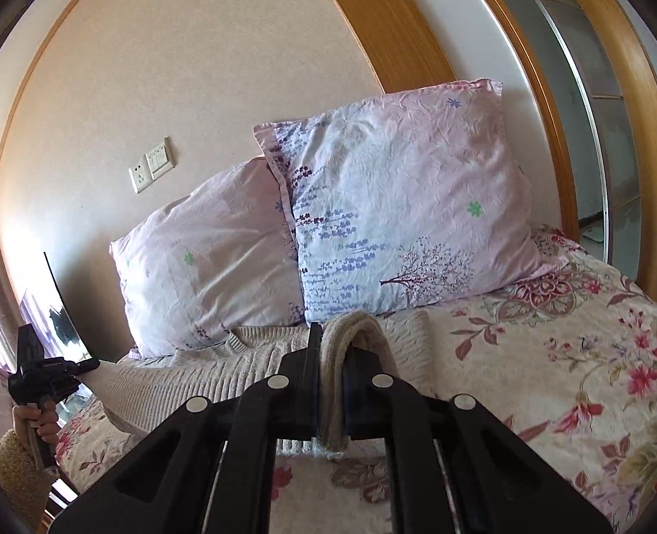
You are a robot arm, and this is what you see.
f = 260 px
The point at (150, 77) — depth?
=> approx. 46.0 cm
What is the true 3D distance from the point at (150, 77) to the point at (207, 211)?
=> approx. 49.8 cm
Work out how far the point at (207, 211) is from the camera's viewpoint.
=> approx. 44.9 cm
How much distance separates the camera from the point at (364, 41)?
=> approx. 38.8 cm
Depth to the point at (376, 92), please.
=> approx. 43.9 cm
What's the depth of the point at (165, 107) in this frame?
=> approx. 49.2 cm
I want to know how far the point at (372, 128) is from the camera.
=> approx. 39.5 cm
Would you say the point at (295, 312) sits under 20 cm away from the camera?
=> nope
